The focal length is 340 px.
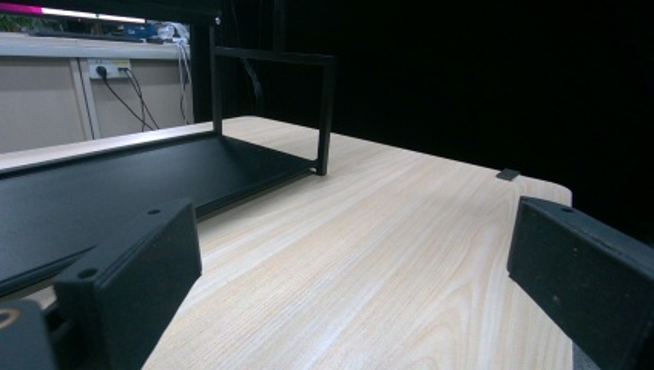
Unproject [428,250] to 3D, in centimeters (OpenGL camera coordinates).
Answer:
(8.1, -5.2, -27.0)

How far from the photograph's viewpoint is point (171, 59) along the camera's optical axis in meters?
1.659

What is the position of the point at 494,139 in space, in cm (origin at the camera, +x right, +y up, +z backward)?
(50.0, 13.7, -99.6)

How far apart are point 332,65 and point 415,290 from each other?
0.223 meters

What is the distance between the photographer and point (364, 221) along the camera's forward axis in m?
0.309

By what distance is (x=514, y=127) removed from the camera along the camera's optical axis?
96.0 centimetres

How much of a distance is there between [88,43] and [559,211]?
1.823 m

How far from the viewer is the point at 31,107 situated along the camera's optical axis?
50.37 inches

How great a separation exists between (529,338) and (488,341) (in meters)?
0.025

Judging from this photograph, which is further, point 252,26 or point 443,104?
point 252,26

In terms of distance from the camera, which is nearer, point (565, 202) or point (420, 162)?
point (565, 202)

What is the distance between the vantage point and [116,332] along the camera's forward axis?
61mm

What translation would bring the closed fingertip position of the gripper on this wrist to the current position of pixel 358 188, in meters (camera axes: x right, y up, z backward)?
(0.027, 0.004, -0.267)

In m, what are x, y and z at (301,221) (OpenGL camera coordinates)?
(-0.022, -0.032, -0.301)

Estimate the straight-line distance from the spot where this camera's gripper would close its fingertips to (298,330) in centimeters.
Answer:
10.9

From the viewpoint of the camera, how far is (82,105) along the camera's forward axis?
4.626 ft

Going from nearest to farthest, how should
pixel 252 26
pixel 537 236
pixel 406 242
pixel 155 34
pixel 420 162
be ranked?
pixel 537 236 → pixel 406 242 → pixel 420 162 → pixel 252 26 → pixel 155 34

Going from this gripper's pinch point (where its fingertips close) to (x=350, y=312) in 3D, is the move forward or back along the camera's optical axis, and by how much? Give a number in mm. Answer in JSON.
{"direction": "forward", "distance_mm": 88}

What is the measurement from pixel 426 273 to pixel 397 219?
82 millimetres

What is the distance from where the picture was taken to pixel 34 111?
1291 mm

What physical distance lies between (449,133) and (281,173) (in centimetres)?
84.1

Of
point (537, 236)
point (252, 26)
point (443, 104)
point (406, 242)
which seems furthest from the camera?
point (252, 26)

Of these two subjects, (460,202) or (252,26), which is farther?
(252,26)

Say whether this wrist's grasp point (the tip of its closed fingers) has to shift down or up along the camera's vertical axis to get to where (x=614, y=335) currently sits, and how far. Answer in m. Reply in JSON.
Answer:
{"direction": "down", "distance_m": 0.023}

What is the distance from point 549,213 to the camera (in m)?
0.083

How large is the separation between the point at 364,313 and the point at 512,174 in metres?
0.348

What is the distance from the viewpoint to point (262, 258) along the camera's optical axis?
0.812 feet
